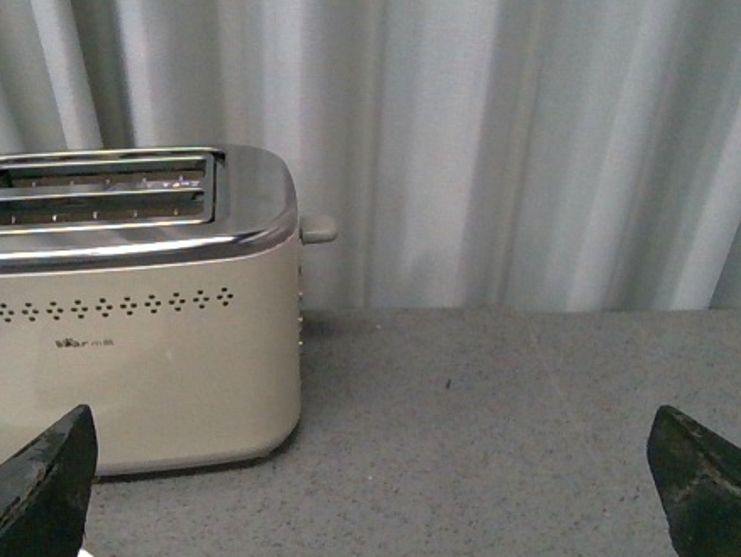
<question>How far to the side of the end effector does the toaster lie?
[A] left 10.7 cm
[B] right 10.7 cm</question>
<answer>[A] left 10.7 cm</answer>
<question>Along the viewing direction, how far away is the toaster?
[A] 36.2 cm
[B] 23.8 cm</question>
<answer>[A] 36.2 cm</answer>
